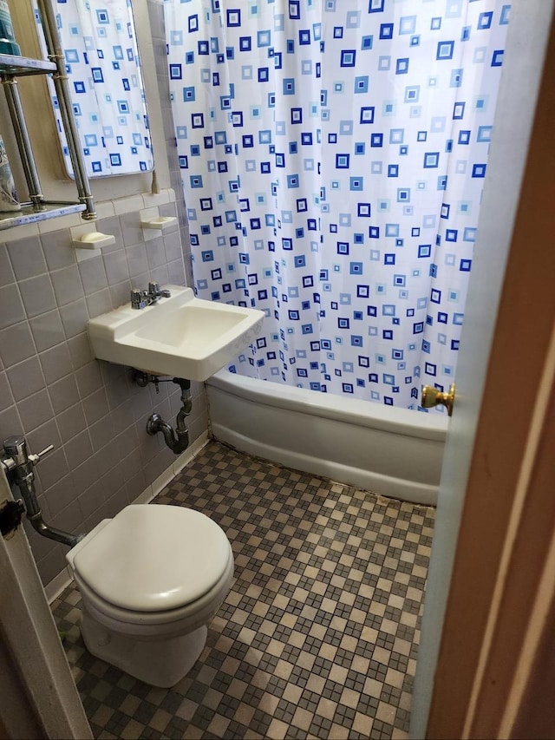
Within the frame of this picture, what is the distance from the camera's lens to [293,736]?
1277mm

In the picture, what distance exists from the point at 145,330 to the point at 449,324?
3.75 ft

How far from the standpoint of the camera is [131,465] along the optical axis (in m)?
1.94

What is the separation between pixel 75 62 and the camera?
152 centimetres

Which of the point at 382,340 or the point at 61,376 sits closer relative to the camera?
the point at 61,376

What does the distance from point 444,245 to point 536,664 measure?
58.9 inches

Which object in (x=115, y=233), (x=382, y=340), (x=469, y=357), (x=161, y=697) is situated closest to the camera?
(x=469, y=357)

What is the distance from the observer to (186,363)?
151 cm

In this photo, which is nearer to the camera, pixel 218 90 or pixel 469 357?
pixel 469 357

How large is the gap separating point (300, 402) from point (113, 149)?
3.89 feet

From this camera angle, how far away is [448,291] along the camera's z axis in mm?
1781

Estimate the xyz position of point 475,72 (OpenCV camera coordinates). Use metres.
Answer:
(0.62, -0.92, 1.49)

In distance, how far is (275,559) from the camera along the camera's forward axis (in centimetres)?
179

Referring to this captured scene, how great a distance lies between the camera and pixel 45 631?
0.74 m

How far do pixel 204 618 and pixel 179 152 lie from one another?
1.75m

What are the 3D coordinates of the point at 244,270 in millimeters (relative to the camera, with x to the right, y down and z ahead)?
(-152, -454, 2176)

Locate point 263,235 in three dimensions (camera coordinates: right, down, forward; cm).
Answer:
(-6, -59, 208)

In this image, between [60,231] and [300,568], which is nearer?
[60,231]

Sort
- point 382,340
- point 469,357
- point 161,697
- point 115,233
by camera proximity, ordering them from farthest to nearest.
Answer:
point 382,340
point 115,233
point 161,697
point 469,357

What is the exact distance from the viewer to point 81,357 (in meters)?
1.62

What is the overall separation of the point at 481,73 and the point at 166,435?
66.1 inches

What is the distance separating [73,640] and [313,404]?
3.87 ft

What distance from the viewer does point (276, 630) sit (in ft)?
5.07
